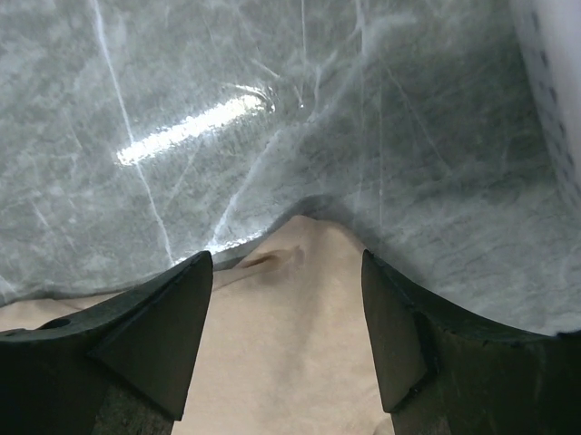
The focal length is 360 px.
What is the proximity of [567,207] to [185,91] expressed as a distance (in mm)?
186

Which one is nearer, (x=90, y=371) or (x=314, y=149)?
(x=90, y=371)

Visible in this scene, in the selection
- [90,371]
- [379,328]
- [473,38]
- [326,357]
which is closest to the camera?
[90,371]

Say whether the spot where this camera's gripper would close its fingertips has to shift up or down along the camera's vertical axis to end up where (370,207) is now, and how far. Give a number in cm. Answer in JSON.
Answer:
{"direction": "up", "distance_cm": 2.2}

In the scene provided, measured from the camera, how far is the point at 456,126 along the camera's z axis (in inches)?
6.15

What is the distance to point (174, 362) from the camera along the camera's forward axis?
0.106 meters

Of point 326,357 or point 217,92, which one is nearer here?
point 217,92

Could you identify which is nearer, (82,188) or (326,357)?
(82,188)

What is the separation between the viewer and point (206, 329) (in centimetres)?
19.9

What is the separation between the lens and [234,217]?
0.191 metres

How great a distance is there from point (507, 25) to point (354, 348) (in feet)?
0.584

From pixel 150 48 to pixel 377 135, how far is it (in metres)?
0.111

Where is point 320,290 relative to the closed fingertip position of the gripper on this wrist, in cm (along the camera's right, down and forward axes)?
(1.8, 2.3, 5.1)

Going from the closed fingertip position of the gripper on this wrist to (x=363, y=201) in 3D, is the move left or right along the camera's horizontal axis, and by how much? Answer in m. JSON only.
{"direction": "right", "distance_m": 0.038}

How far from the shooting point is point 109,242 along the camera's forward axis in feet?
0.688

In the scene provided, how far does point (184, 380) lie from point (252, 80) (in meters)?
0.125

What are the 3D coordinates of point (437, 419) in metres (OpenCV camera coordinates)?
(0.028, 0.041, 0.071)

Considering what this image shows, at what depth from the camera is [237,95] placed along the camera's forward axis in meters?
0.165

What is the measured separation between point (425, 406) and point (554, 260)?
0.142 m

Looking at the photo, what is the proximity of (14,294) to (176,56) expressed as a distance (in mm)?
202

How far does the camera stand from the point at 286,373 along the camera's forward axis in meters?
0.225

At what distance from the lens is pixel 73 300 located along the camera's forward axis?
229 millimetres

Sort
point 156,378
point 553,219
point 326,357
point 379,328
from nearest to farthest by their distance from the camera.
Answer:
point 156,378 < point 379,328 < point 553,219 < point 326,357

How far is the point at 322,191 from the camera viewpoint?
0.177 m

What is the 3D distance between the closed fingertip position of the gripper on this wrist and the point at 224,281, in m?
0.054

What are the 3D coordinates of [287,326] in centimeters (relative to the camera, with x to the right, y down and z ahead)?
(-0.6, 6.5, 20.9)

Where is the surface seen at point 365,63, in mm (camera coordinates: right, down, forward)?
(29, -65, 152)
